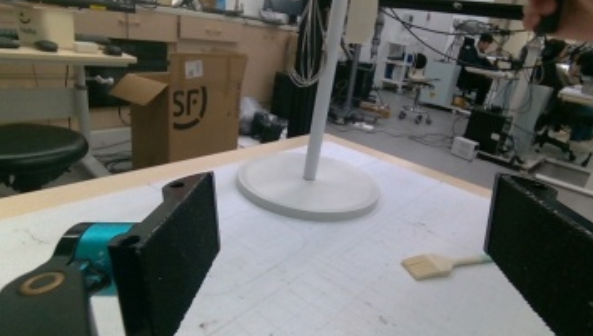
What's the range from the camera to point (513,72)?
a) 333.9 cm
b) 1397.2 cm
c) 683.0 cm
a
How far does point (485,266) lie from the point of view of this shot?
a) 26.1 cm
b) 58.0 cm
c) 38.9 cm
c
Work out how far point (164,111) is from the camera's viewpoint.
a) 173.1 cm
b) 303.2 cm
a
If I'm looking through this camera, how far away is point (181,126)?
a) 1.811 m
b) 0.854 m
a
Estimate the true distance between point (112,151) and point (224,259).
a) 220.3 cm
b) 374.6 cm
a
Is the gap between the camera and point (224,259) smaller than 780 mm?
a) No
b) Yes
b
